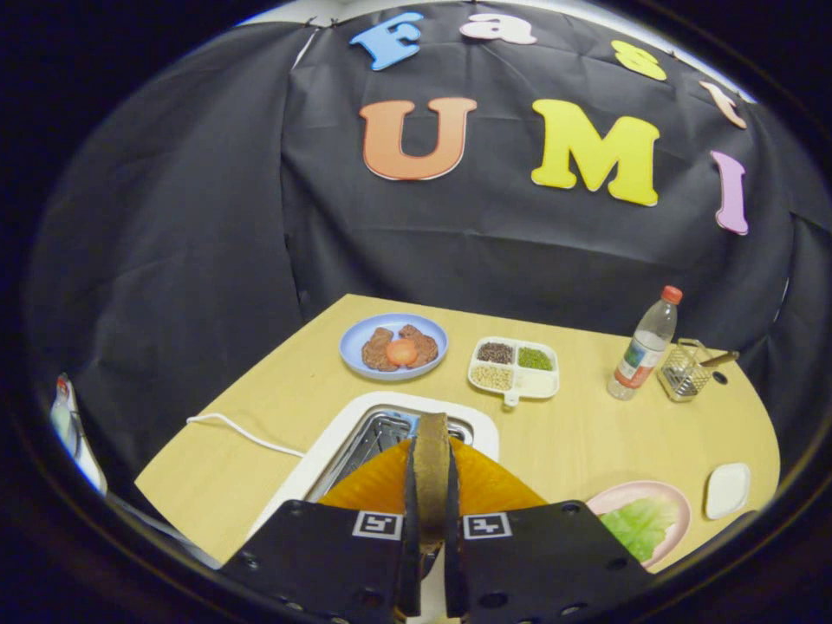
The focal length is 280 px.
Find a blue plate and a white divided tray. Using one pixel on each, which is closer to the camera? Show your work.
Blue plate: at (390, 321), depth ~ 59.8 cm
White divided tray: at (533, 382), depth ~ 44.3 cm
Comparison: 44.3 < 59.8
Closer: white divided tray
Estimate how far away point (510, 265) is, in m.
0.714
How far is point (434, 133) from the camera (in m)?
0.584
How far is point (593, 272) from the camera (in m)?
0.669
